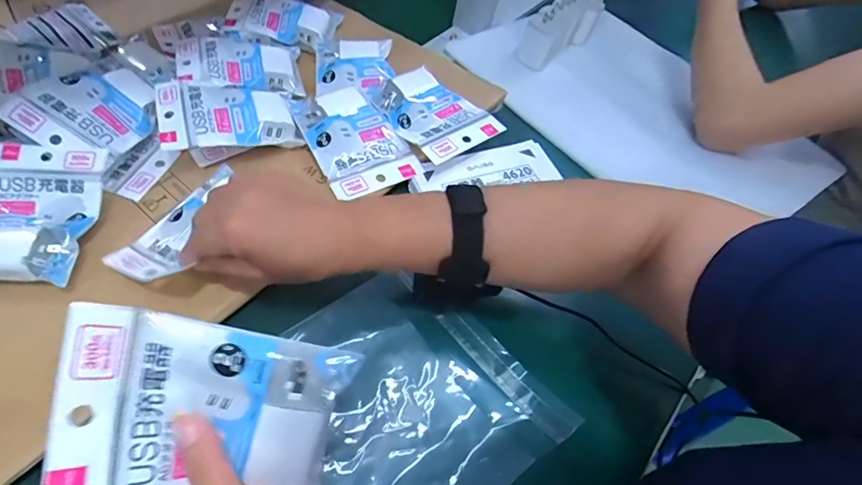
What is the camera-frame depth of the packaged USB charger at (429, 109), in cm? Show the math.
Edges: (387, 80), (473, 147)
Actual size across the view ≈ 11.5 cm
Size in the image = √((473 − 387)² + (147 − 80)²) = 109 px
Focal length ≈ 450 px
Distance from the camera = focal length × actual size / size in the image = 450 × 11.5 / 109 = 47.5 cm
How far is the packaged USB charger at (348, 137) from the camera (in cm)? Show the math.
Edges: (330, 92), (382, 190)
Actual size across the view ≈ 11.3 cm
Size in the image = √((382 − 330)² + (190 − 92)²) = 111 px
Distance from the camera = focal length × actual size / size in the image = 450 × 11.3 / 111 = 45.8 cm
